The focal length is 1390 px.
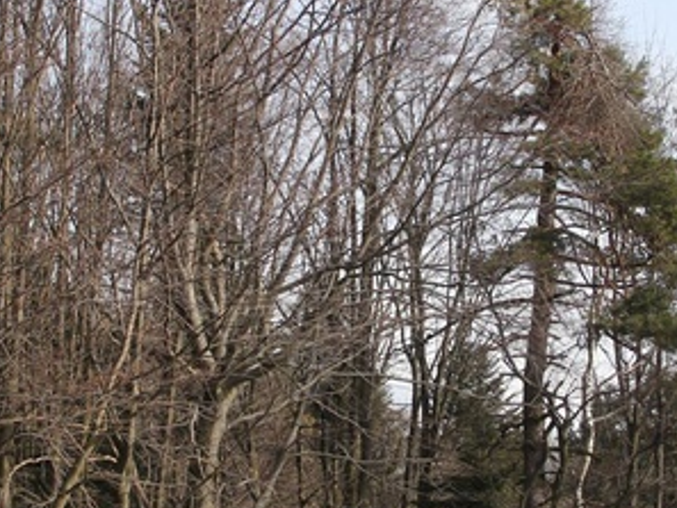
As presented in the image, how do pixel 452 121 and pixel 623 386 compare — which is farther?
pixel 623 386

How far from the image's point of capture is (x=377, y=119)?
64.8 ft

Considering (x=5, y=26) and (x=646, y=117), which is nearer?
(x=5, y=26)

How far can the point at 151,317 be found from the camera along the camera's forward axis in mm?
18714

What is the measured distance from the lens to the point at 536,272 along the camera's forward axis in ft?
83.0

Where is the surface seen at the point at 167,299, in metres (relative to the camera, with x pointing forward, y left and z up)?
(18.17, 2.22, -0.60)

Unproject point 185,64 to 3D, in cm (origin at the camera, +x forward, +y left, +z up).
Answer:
(1767, 191, 236)

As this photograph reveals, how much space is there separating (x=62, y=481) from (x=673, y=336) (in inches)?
484

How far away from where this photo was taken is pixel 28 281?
20.1 meters

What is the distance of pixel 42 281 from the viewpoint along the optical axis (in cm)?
2036

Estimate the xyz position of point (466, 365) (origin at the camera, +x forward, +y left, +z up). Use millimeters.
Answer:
(31161, -2888, -2525)

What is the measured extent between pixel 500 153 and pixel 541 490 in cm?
1104

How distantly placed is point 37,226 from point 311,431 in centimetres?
1041

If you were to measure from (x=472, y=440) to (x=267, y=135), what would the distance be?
703 inches

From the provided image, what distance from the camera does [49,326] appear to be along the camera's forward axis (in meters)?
20.1

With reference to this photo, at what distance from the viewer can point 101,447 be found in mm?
21630

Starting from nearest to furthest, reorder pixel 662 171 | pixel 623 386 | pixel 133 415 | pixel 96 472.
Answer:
pixel 133 415 < pixel 96 472 < pixel 662 171 < pixel 623 386

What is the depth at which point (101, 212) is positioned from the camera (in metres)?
18.6

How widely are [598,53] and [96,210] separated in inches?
399

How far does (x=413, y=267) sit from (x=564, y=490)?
15578 mm

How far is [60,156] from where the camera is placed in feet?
64.0

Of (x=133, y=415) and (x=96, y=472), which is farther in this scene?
(x=96, y=472)

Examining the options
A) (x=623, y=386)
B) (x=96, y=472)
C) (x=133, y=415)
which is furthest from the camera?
(x=623, y=386)
